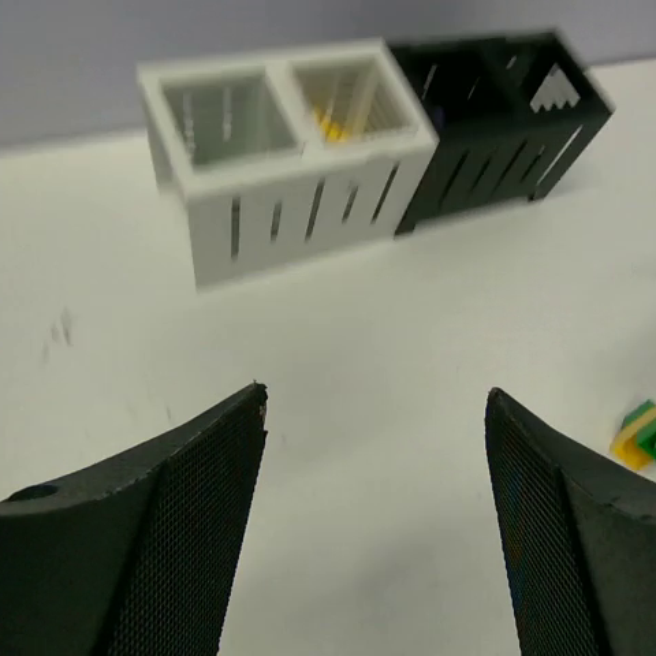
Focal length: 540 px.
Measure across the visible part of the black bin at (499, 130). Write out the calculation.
True size ≈ 14.8 cm
Edges: (495, 37), (506, 200)
Apparent size = sqrt((506 - 495)^2 + (200 - 37)^2) = 163 px
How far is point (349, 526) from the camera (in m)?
0.399
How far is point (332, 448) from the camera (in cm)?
41.9
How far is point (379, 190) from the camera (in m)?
0.428
